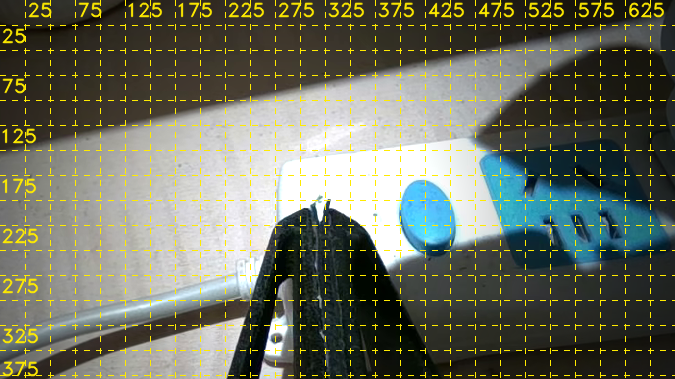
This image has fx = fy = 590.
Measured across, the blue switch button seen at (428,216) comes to 1.2 cm.
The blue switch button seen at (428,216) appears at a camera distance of 13.2 cm.
